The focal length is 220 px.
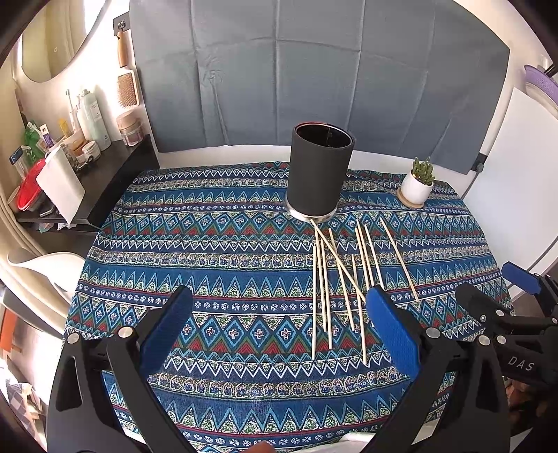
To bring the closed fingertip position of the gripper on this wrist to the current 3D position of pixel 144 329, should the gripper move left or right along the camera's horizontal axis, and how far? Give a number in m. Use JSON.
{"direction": "left", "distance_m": 0.053}

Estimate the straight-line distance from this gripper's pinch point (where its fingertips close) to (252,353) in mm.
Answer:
195

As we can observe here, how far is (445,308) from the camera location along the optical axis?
295 mm

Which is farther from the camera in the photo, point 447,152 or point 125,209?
point 447,152

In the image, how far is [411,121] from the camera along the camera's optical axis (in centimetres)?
50.4

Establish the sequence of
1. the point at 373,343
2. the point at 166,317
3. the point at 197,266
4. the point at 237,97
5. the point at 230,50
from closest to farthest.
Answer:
the point at 166,317 → the point at 373,343 → the point at 197,266 → the point at 230,50 → the point at 237,97

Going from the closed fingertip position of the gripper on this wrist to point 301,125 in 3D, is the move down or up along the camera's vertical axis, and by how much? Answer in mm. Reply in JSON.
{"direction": "up", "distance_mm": 219}

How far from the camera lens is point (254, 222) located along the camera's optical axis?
41.5 centimetres

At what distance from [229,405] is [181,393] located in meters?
0.07

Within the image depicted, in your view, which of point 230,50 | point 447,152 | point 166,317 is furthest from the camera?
point 447,152

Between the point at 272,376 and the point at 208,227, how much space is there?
0.954 ft

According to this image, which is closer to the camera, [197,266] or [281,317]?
[281,317]

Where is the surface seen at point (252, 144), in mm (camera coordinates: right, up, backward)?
(-73, 245, -603)

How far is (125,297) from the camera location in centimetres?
29.5

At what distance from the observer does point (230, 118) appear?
0.54 meters

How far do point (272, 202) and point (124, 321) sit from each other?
1.224ft

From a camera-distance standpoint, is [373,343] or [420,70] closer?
[373,343]

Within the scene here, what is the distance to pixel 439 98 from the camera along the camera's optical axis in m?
0.42

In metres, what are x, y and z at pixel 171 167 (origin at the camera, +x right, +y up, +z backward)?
(-0.361, 0.205, -0.650)

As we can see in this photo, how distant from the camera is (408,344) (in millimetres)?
63

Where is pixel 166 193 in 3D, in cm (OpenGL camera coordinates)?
(-26.7, 8.2, -46.8)

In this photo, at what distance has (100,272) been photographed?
1.039 ft

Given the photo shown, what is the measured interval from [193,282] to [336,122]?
53.5cm

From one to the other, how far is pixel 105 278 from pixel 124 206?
19.8 cm

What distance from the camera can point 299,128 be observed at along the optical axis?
1.158 feet

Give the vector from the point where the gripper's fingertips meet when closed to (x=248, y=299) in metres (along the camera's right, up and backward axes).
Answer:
(-0.044, -0.076, -0.186)

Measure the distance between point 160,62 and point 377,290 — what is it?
0.66m
